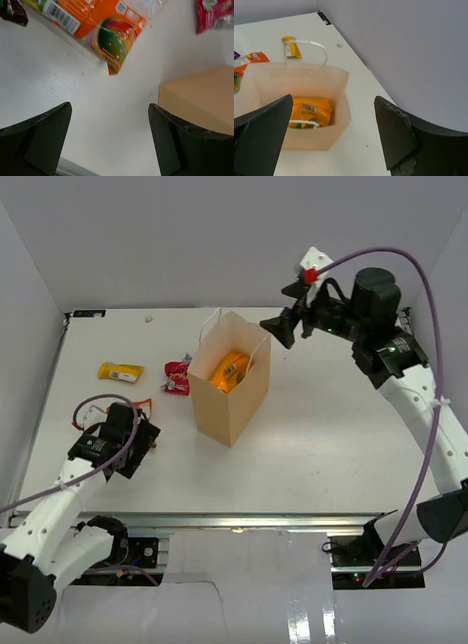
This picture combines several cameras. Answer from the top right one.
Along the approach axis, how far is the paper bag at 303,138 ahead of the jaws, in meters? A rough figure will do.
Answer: 0.04
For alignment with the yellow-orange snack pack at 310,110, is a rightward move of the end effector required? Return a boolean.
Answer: false
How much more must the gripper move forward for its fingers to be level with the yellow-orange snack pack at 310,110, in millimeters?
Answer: 120
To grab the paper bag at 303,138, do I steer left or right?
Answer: left
